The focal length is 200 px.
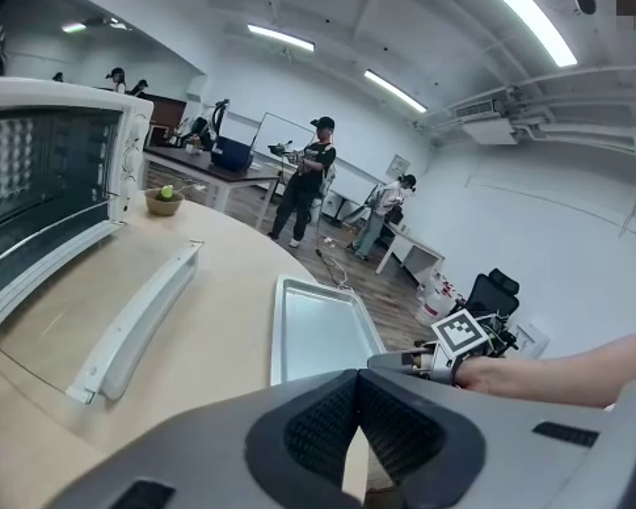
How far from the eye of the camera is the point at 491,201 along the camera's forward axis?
2208 mm

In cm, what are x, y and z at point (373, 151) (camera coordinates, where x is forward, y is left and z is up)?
(421.8, -119.1, 240.9)

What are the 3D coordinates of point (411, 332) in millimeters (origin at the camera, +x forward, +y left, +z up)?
(1855, -985, -839)

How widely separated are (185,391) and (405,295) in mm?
2890

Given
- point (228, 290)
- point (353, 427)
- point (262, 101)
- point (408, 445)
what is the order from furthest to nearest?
point (262, 101)
point (228, 290)
point (353, 427)
point (408, 445)

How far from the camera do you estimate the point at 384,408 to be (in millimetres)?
70

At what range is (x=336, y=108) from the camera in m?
3.90

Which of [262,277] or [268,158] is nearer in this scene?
[262,277]

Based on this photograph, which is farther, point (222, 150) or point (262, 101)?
point (262, 101)

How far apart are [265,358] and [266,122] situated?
4.99m

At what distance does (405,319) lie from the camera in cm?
205.8

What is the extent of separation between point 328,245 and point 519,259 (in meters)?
2.67

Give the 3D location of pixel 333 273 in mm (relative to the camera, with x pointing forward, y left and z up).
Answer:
(2430, -191, -235)

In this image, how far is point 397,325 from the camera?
1890mm

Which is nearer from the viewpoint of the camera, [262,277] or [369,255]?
[262,277]

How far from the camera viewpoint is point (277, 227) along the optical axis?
8.449 ft

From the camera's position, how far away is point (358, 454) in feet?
0.56

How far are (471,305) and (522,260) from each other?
3.239ft

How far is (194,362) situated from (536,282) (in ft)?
8.43

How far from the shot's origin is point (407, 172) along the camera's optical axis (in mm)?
4341

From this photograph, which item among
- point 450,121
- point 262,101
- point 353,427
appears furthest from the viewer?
point 262,101

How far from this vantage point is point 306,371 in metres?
0.26

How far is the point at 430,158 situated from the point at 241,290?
5.36 metres
